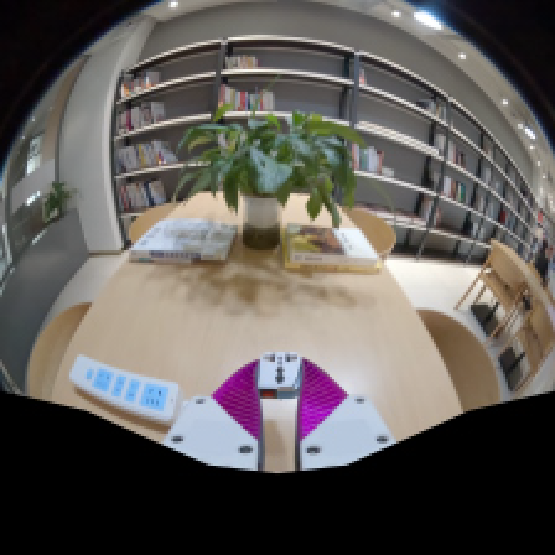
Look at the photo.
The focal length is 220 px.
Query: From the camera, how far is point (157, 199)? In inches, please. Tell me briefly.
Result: The distance between the lens and point (157, 199) is 69.7 in.
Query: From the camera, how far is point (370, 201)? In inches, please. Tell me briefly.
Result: The distance between the lens and point (370, 201) is 80.3 in.
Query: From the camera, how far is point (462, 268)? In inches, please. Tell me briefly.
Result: The distance between the lens and point (462, 268) is 82.0 in.
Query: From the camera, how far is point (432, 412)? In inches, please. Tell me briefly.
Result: The distance between the lens and point (432, 412) is 8.1 in.
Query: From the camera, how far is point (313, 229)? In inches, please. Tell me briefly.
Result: The distance between the lens and point (313, 229) is 22.0 in.
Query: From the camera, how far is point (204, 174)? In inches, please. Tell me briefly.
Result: The distance between the lens and point (204, 174) is 16.1 in.
